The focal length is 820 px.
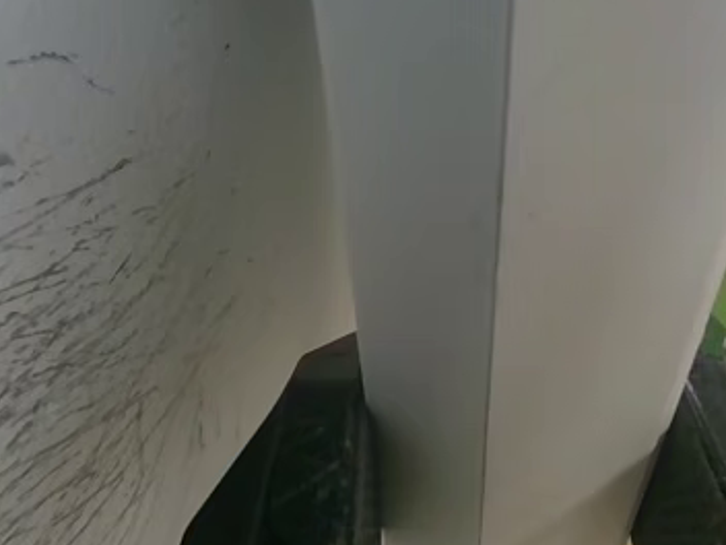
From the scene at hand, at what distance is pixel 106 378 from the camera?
95 millimetres

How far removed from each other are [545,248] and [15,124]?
0.046 metres

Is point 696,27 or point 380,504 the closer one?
point 696,27

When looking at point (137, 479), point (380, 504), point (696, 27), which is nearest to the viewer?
point (696, 27)

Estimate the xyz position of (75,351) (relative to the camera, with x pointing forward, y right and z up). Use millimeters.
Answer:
(89, -30, -8)

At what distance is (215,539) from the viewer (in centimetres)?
6.4

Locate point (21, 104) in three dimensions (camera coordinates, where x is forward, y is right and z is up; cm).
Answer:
(7.3, -2.9, 1.4)

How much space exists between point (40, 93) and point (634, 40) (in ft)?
0.167

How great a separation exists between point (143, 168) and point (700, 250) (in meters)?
0.057

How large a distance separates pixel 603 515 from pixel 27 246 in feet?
0.198

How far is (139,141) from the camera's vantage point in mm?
86

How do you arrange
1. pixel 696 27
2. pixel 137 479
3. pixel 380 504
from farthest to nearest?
pixel 137 479 > pixel 380 504 > pixel 696 27

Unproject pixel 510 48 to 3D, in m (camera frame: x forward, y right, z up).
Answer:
(0.054, 0.010, 0.015)

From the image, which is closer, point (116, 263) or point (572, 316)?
point (572, 316)

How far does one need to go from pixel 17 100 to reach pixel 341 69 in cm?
3.2

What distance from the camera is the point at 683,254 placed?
6.0 cm

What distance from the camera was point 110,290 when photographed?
0.090 meters

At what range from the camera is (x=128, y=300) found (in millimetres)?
94

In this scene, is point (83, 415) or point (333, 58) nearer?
point (333, 58)

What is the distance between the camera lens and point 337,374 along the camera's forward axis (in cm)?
7.7

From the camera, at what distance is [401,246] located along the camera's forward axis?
62mm

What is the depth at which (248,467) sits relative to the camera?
6.9 centimetres
